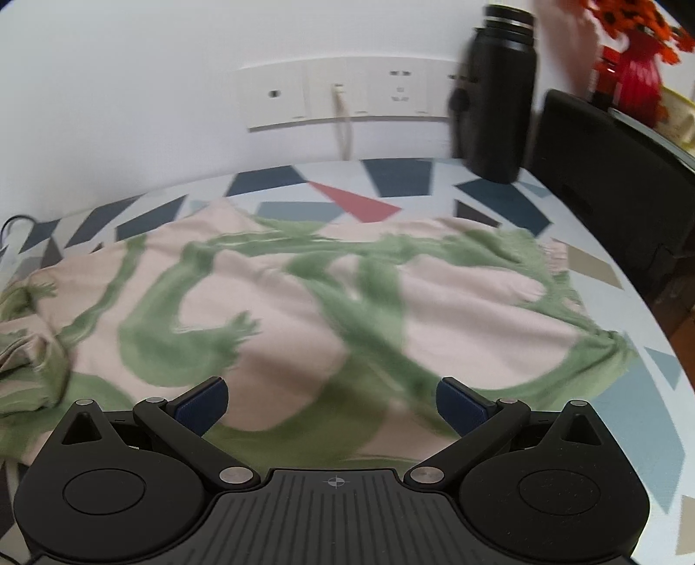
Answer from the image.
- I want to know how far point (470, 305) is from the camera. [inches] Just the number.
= 8.5
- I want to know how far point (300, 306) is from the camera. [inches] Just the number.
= 9.7
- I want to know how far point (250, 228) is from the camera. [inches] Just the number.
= 12.9
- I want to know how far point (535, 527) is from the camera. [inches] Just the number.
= 1.5
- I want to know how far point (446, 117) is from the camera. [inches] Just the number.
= 15.5
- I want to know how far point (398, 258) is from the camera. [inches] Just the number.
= 10.7
